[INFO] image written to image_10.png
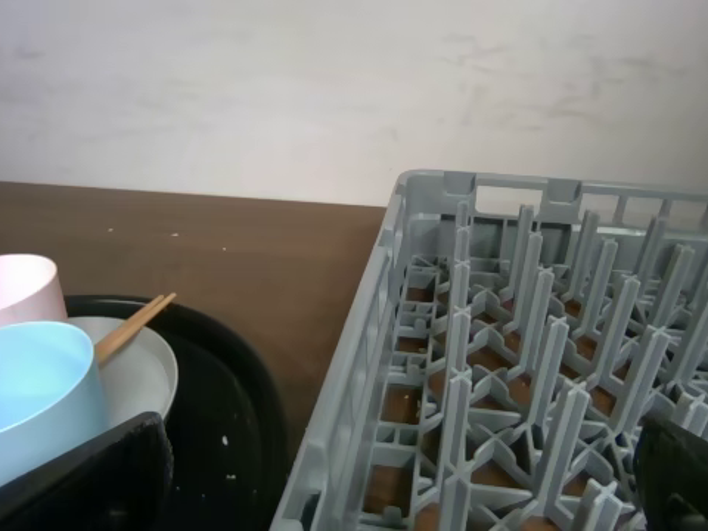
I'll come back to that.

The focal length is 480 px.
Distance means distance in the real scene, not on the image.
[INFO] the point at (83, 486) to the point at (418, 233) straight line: 0.412 metres
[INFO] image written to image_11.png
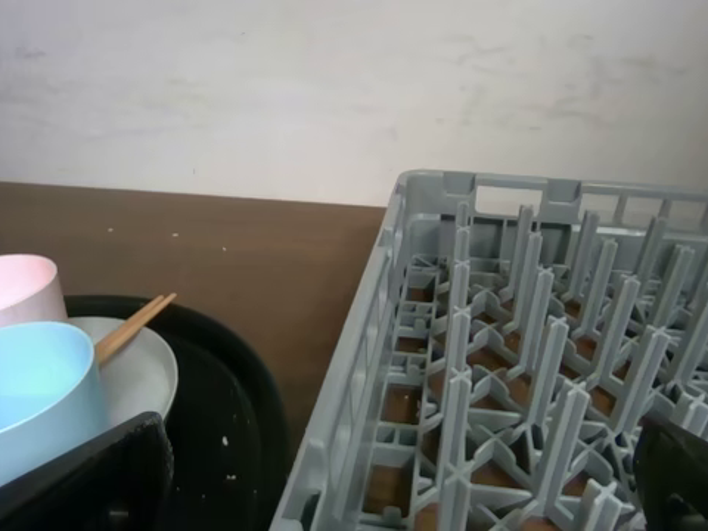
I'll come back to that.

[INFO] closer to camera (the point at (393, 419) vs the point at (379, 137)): The point at (393, 419)
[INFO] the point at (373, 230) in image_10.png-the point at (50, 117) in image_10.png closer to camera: The point at (373, 230) in image_10.png
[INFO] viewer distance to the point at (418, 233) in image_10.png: 0.468 metres
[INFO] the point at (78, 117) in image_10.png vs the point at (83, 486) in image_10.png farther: The point at (78, 117) in image_10.png
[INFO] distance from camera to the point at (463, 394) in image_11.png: 0.227 metres
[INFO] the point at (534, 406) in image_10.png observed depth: 0.285 metres
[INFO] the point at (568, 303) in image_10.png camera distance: 0.416 metres
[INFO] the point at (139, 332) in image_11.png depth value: 0.368 metres
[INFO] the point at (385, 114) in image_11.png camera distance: 0.577 metres
